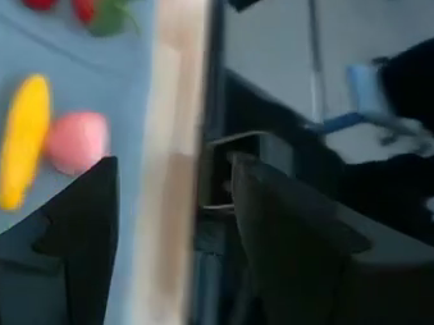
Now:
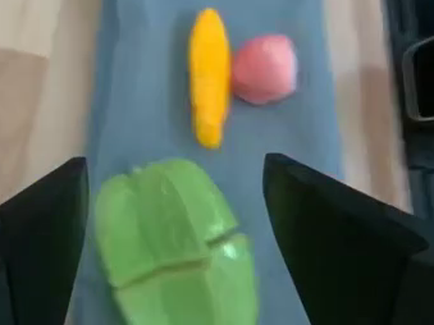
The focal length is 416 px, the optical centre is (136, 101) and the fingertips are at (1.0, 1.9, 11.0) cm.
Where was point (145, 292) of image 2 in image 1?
out of view
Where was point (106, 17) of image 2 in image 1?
out of view
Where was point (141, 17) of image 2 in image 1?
out of view
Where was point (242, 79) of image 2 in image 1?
[55, 148]
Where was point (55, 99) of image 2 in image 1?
out of view
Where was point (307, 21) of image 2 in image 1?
[129, 106]
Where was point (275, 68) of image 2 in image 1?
[87, 143]
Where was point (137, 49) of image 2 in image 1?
out of view
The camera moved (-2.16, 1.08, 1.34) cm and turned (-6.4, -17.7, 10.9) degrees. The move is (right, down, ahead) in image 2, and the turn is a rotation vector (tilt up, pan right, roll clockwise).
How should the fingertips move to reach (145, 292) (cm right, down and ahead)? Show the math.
Same point in image 1: out of view, so can't triangulate
Depth by eye ≈ 12.6 cm
Right of the camera = (x - centre x) * depth / focal length = (145 - 136) * 12.6 / 416 = 0.3 cm
Down from the camera = (y - centre y) * depth / focal length = (292 - 101) * 12.6 / 416 = 5.8 cm
From the fingertips = (right, down, depth) - fingertips = (0.3, 5.8, 12.6) - (1.0, 1.9, 11.0) = (-0.7, 3.9, 1.6) cm
If I closed now, would that point be between the fingertips? no
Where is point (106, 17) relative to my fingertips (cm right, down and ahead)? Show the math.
Same point in image 1: out of view, so can't triangulate
Depth by eye ≈ 18.6 cm
Right of the camera = (x - centre x) * depth / focal length = (106 - 136) * 18.6 / 416 = -1.3 cm
Down from the camera = (y - centre y) * depth / focal length = (17 - 101) * 18.6 / 416 = -3.8 cm
From the fingertips = (right, down, depth) - fingertips = (-1.3, -3.8, 18.6) - (1.0, 1.9, 11.0) = (-2.3, -5.7, 7.6) cm
If I closed now, would that point be between the fingertips? no
